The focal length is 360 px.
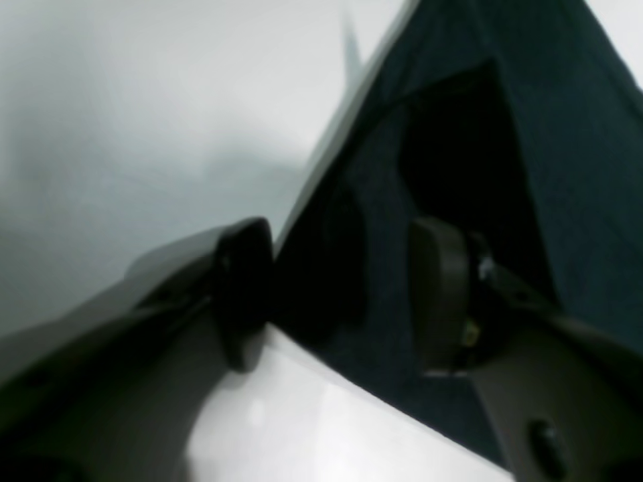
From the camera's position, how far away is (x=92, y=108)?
0.348ft

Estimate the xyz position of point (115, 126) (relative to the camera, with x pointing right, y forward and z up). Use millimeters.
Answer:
(-58, 107, 33)

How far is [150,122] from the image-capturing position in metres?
0.111

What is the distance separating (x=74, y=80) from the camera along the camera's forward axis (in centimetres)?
10.6

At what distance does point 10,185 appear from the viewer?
0.096 metres

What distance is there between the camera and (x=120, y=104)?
0.109 metres

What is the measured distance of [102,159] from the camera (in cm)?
10.5

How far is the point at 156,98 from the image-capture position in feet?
0.369

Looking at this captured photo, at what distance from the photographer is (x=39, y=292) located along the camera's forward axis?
3.71 inches

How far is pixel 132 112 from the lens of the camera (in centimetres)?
11.0
